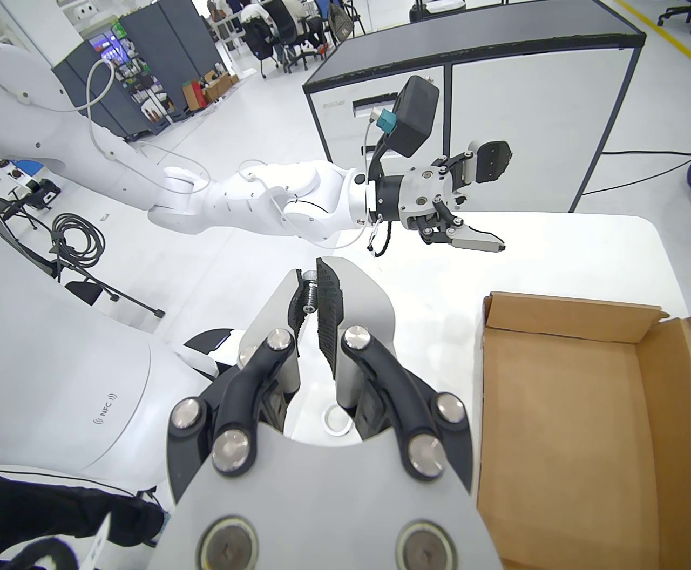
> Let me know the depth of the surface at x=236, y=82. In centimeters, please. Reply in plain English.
From the viewpoint of this photo, the surface at x=236, y=82 is 425.2 cm away.
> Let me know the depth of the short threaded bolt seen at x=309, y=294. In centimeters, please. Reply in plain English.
From the viewpoint of this photo, the short threaded bolt seen at x=309, y=294 is 12.4 cm away.
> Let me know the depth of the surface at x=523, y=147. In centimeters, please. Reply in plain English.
From the viewpoint of this photo, the surface at x=523, y=147 is 63.4 cm away.
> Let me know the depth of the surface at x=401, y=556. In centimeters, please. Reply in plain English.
From the viewpoint of this photo, the surface at x=401, y=556 is 4.2 cm away.
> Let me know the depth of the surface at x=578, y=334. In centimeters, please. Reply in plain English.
From the viewpoint of this photo, the surface at x=578, y=334 is 34.5 cm away.
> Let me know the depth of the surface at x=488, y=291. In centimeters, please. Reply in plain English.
From the viewpoint of this photo, the surface at x=488, y=291 is 43.6 cm away.
